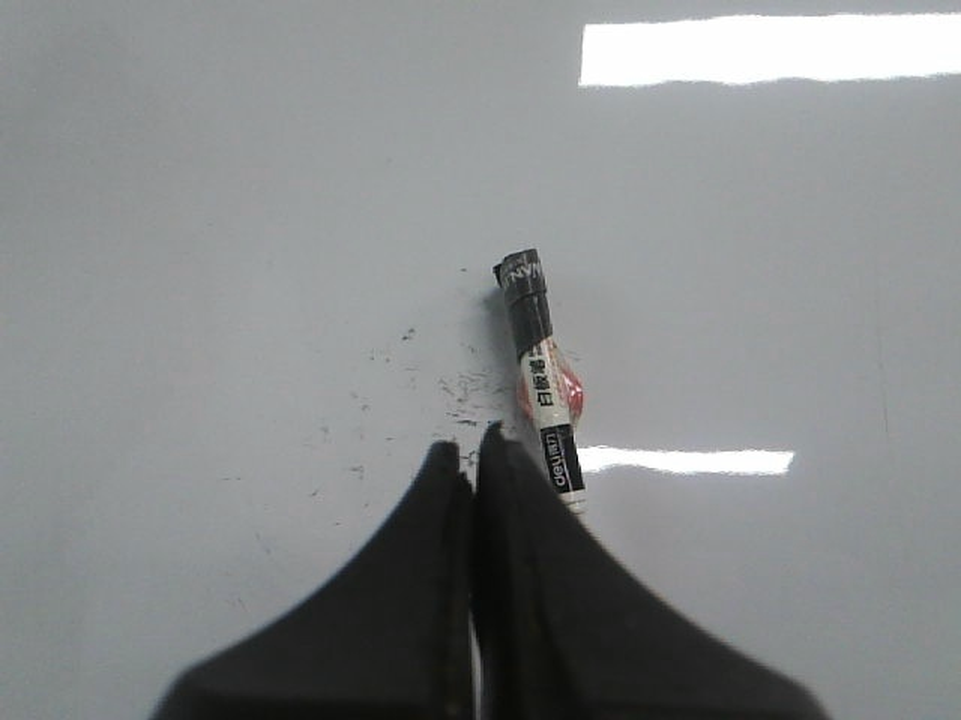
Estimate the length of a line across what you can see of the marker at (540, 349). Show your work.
Real size: about 11.4 cm
Endpoints: (515, 254), (584, 509)
Size in pixels = sqrt((584 - 515)^2 + (509 - 254)^2) = 264 px
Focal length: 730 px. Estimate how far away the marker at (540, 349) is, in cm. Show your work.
Depth = focal length * real size / size in pixels = 730 * 11.4 / 264 = 31.5 cm
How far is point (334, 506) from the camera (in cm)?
33.1
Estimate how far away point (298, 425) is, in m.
0.339
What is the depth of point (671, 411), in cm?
34.1
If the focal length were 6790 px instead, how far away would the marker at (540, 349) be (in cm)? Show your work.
Depth = focal length * real size / size in pixels = 6790 * 11.4 / 264 = 293.2 cm
